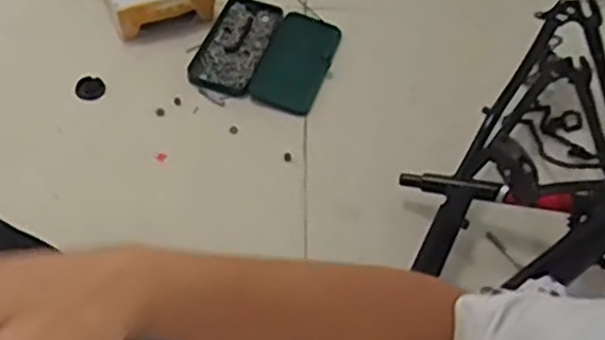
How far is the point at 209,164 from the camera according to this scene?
1300 mm

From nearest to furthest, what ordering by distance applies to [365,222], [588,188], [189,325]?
[189,325]
[588,188]
[365,222]

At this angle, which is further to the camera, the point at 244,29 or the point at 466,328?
the point at 244,29

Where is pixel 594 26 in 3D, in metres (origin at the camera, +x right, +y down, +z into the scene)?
(0.479, -0.240, 1.290)

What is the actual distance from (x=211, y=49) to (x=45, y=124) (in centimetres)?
34.4

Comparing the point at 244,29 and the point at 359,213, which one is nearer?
the point at 359,213

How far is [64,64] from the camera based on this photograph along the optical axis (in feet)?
4.486

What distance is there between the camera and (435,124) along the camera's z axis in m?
1.392

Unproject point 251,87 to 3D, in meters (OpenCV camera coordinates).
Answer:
(-0.095, -0.152, 1.365)

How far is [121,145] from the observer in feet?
4.253

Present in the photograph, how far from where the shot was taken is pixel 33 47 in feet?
4.560

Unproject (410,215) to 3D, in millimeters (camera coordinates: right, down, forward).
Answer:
(177, 74, 1280)

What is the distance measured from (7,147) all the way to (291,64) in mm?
546

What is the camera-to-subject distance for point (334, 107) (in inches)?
54.95

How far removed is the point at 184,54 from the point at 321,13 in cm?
31.1

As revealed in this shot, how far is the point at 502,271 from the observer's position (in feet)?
4.099

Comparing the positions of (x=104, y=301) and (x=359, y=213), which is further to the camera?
(x=359, y=213)

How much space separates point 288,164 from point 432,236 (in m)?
0.271

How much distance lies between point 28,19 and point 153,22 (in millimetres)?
258

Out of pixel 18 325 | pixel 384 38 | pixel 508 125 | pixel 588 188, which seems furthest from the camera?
pixel 384 38

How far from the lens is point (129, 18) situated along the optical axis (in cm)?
138.3

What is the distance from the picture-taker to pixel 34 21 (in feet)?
4.664

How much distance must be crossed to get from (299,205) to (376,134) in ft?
0.791
